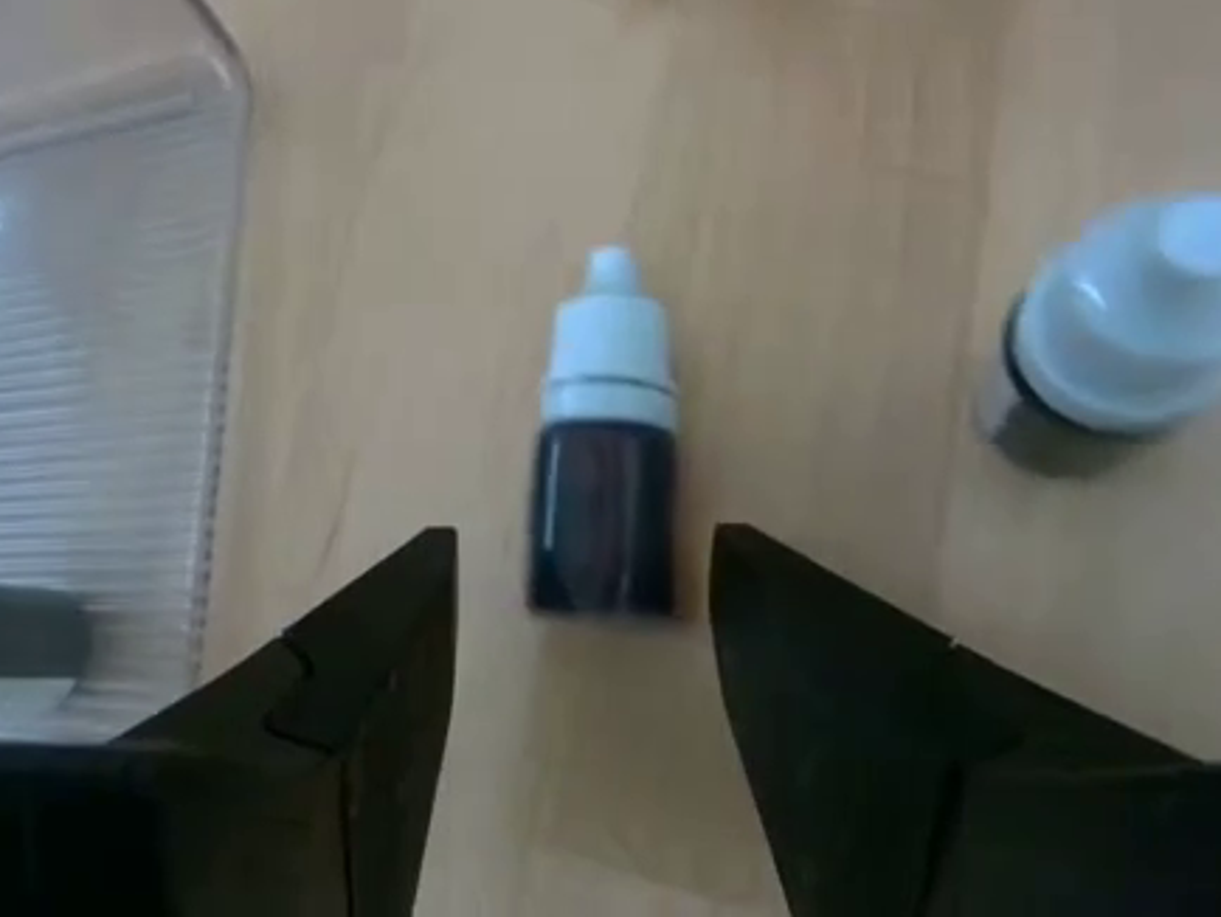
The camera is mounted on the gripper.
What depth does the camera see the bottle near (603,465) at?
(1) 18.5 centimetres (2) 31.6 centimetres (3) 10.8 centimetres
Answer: (3)
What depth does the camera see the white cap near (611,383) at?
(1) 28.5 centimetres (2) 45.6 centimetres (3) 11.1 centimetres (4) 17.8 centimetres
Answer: (3)
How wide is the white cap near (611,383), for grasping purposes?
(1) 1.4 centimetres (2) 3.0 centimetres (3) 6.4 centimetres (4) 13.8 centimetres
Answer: (1)
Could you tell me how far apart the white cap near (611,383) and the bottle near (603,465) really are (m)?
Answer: 0.010 metres
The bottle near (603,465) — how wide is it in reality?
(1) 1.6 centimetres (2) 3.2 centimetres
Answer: (1)
